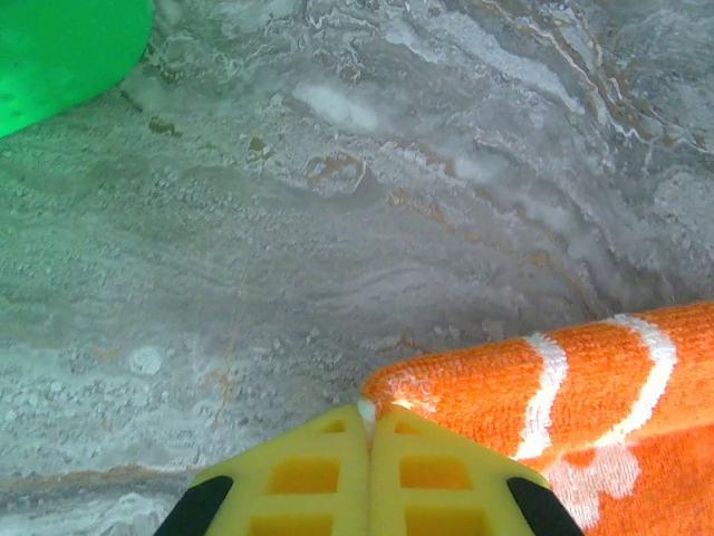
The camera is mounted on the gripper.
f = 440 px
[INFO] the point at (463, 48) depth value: 0.18 m.
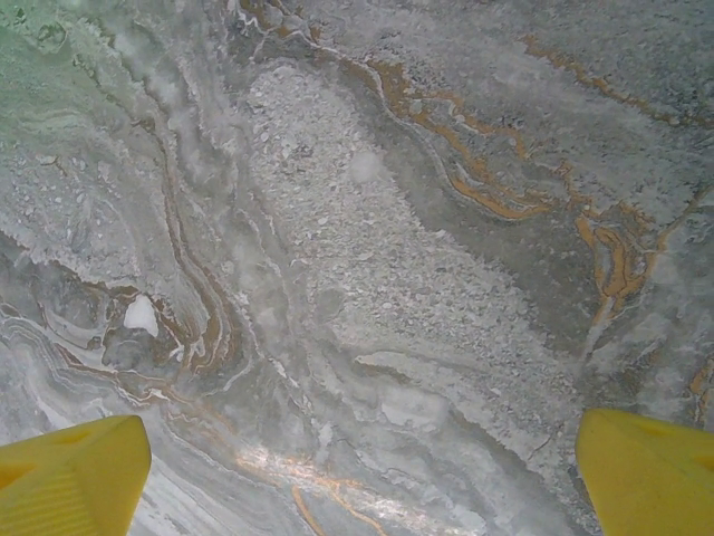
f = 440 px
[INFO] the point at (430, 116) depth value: 0.16 m.
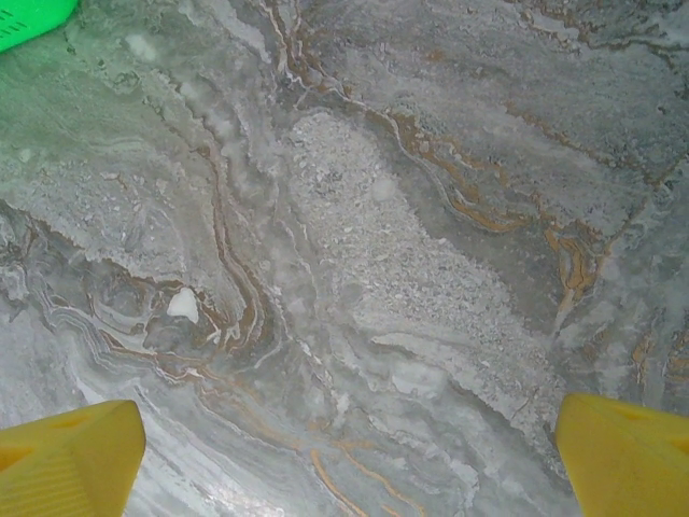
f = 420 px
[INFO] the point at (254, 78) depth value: 0.25 m.
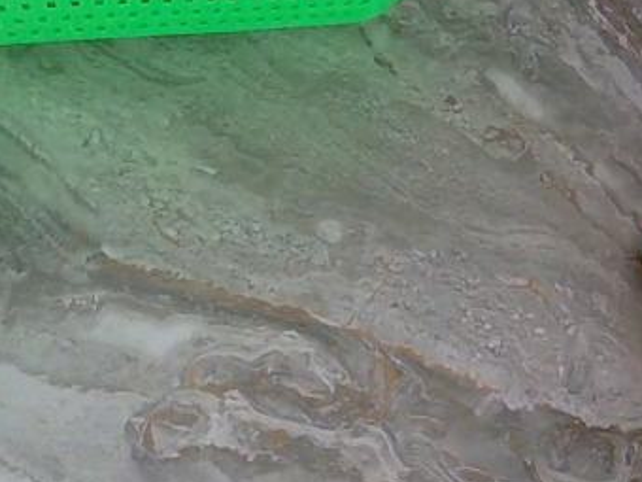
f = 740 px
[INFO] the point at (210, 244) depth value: 0.29 m.
